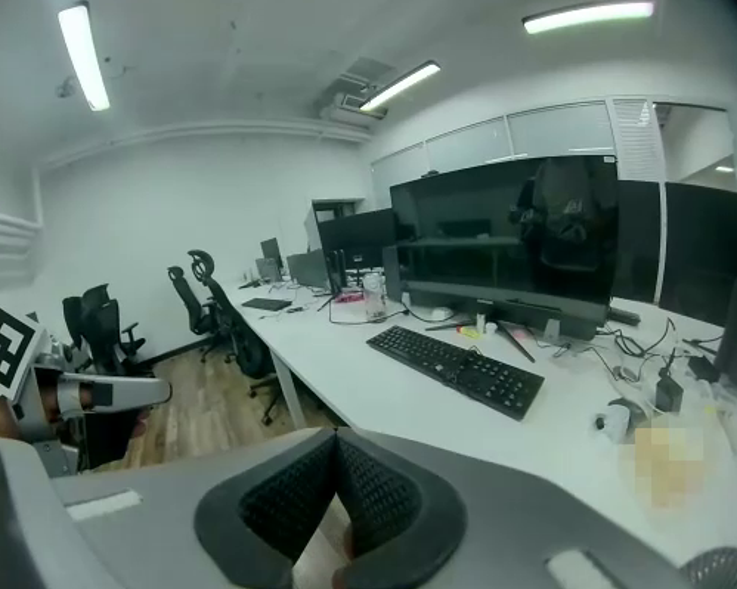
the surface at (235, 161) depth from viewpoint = 101.3 in.
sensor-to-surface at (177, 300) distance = 88.5 in.
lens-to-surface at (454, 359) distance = 19.5 in.
